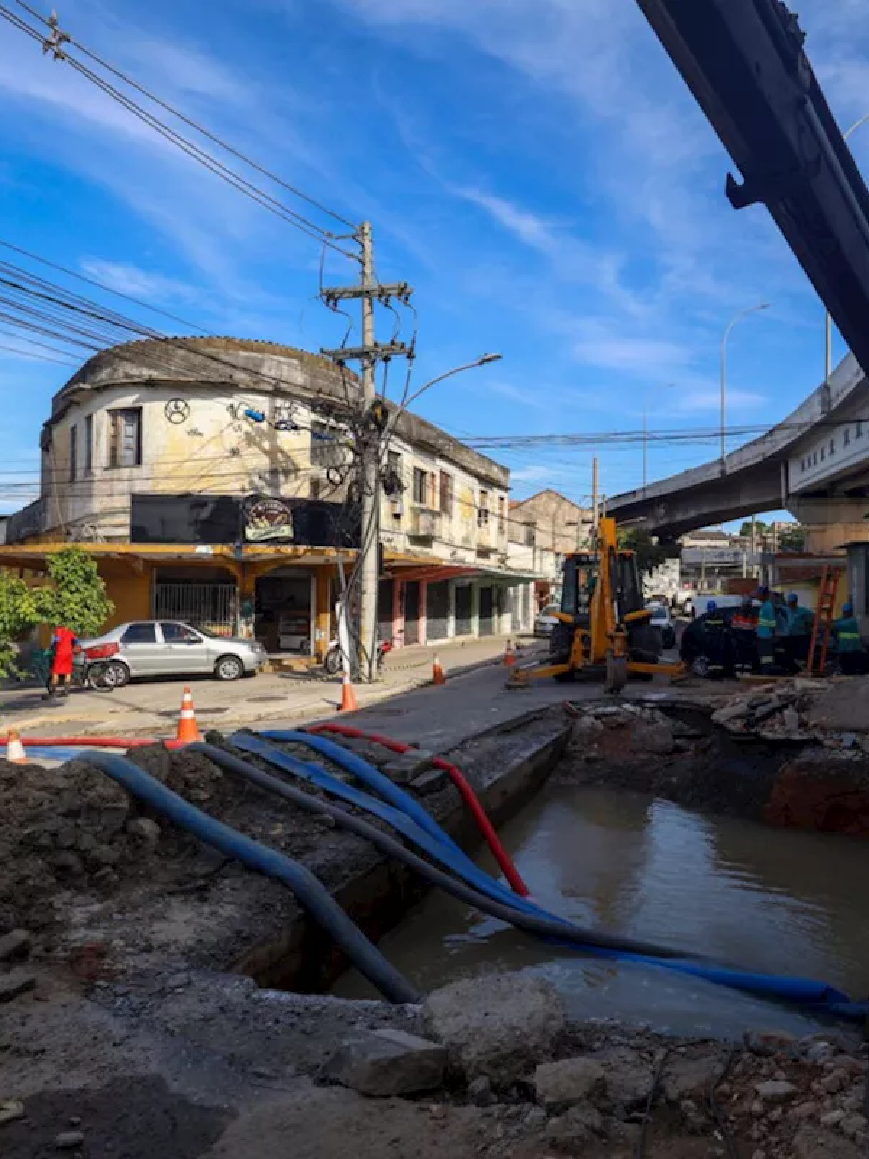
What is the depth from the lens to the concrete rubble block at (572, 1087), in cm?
310.0
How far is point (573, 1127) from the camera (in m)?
2.838
